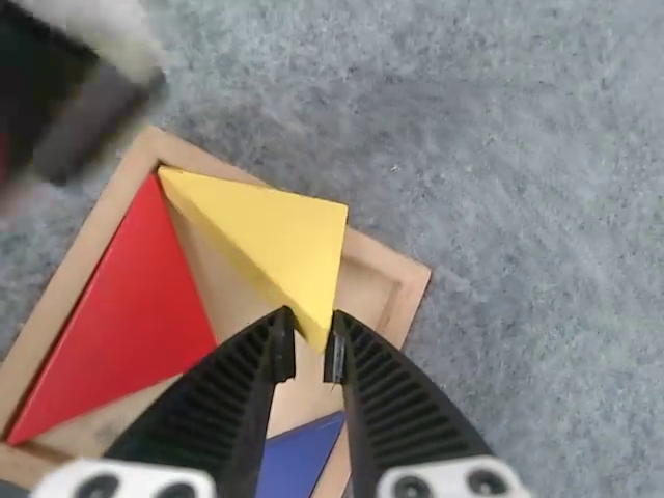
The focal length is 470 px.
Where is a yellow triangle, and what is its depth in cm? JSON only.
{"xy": [270, 233], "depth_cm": 14.0}
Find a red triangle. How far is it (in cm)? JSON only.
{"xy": [125, 301], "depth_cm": 15.6}
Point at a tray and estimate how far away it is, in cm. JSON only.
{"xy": [399, 285], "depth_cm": 18.5}
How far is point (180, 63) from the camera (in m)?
0.176
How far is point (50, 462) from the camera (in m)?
0.153
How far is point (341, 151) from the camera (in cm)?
19.0
